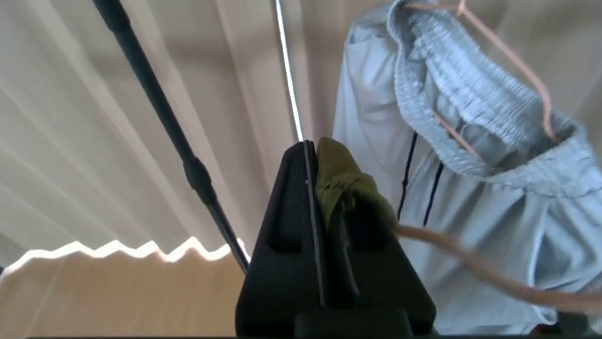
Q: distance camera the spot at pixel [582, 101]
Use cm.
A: about 71.8 cm
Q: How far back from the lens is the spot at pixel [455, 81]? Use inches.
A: about 13.5 in
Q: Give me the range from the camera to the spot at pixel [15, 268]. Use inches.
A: about 56.1 in
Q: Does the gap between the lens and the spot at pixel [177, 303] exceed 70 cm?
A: yes
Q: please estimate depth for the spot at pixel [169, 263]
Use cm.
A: about 136.4 cm
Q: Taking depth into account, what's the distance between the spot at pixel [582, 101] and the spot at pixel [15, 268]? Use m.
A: about 2.121 m
